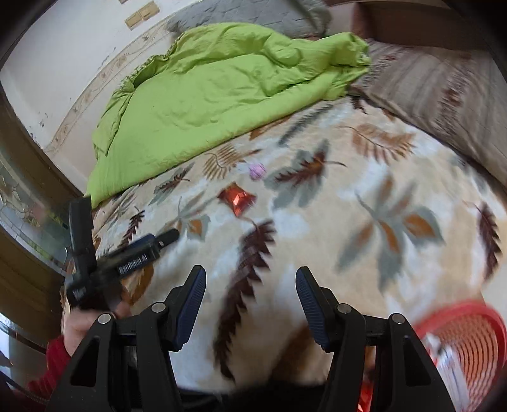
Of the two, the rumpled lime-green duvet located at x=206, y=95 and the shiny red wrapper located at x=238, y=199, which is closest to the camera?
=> the shiny red wrapper
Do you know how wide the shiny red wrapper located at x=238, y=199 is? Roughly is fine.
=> 4cm
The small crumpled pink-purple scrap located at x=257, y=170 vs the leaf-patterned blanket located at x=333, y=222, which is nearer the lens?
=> the leaf-patterned blanket
